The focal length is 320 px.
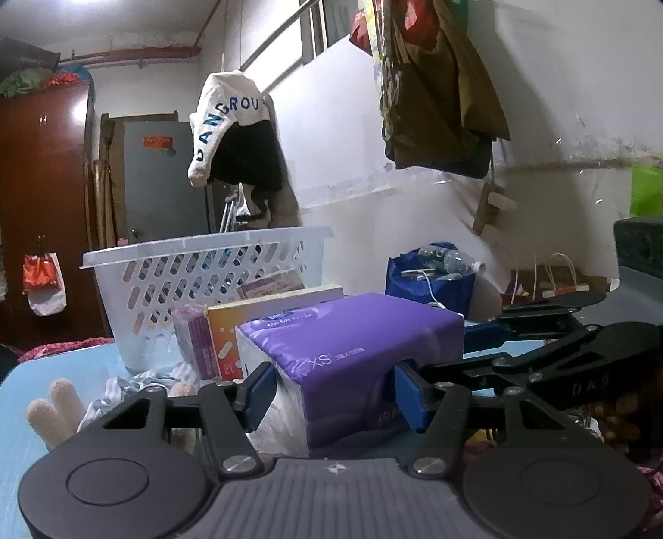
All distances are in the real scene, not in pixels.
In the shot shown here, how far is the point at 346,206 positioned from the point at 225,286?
897 mm

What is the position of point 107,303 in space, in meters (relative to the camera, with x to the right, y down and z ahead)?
(-0.221, 0.028, 0.259)

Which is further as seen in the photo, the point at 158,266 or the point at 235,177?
the point at 235,177

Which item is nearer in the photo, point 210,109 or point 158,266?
point 158,266

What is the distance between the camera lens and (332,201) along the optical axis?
4.012ft

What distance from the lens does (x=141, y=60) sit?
2174mm

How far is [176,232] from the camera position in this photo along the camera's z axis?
97.36 inches

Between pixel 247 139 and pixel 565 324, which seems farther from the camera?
pixel 247 139

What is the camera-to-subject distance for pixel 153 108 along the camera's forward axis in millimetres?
2383

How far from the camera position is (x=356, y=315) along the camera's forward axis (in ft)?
0.591

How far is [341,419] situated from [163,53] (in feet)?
11.246

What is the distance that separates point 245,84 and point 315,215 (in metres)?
0.800

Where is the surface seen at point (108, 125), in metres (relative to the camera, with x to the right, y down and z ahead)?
(-1.975, -1.331, 2.144)

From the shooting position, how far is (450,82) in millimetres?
561

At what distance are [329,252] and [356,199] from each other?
10.38 inches

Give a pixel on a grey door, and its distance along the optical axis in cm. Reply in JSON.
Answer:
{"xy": [166, 183], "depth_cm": 237.7}

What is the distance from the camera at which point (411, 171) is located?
90.4cm

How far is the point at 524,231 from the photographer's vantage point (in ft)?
2.166

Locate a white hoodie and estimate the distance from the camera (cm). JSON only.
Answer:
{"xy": [231, 115], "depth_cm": 126.9}
